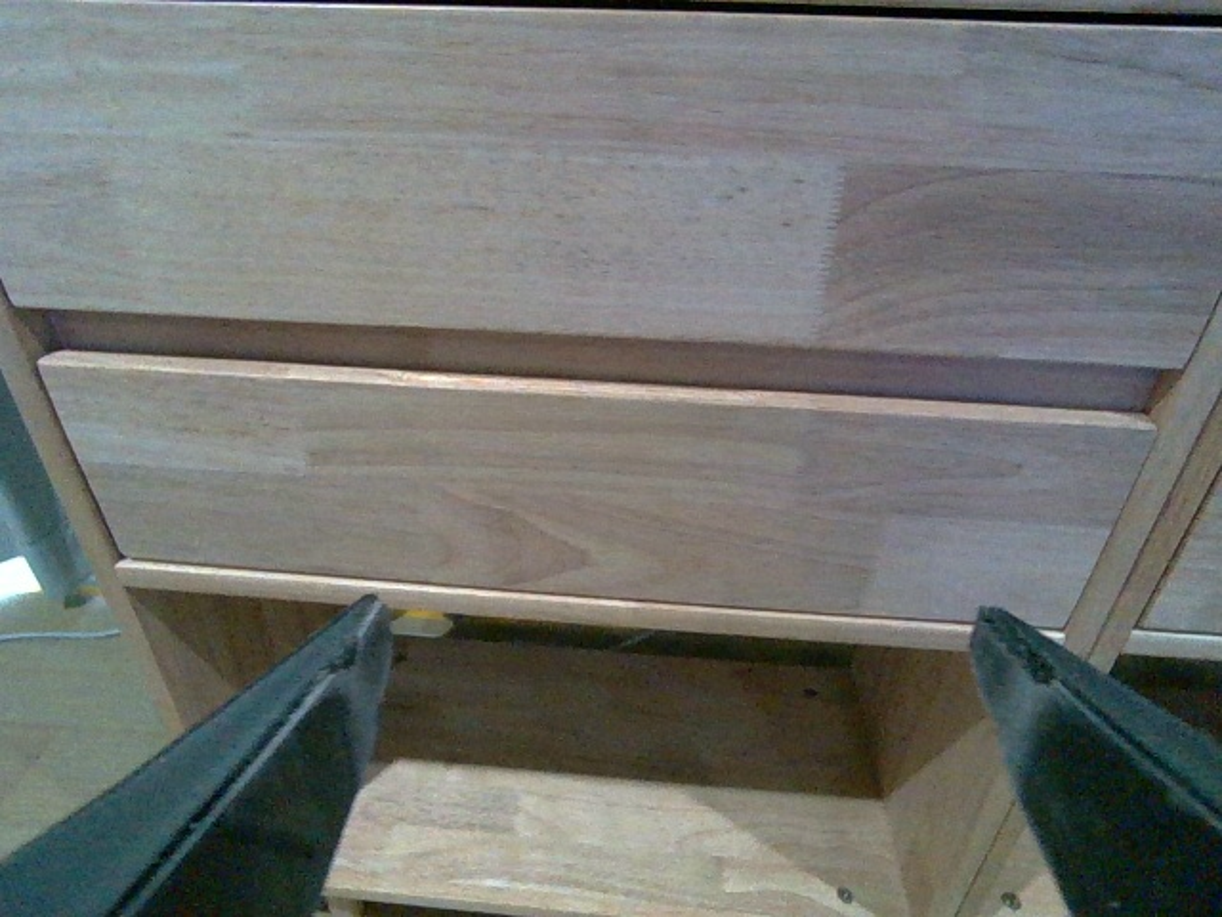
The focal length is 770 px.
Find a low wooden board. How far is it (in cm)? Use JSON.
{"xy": [833, 505], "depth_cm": 38.7}
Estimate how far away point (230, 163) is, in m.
0.320
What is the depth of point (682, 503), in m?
0.394
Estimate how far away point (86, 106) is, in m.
0.312
